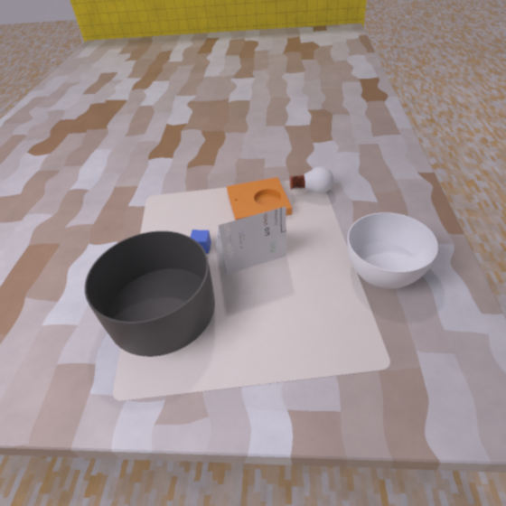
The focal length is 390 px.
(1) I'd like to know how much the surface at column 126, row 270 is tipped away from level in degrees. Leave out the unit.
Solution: 88
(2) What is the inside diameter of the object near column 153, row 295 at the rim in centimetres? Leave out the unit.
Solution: 15.5
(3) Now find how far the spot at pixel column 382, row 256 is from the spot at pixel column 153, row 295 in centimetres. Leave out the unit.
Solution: 35.3
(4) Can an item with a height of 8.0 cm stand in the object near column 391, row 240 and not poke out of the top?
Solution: No
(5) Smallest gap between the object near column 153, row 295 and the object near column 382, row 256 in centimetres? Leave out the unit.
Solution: 19.9
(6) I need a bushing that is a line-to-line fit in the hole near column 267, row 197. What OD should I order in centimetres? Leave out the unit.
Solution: 5.0
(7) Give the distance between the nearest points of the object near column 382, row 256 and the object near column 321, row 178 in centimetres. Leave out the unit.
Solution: 12.8
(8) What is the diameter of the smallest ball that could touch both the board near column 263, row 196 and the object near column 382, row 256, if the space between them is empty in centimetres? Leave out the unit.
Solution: 12.8
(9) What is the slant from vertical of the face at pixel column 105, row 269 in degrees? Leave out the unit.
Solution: 1
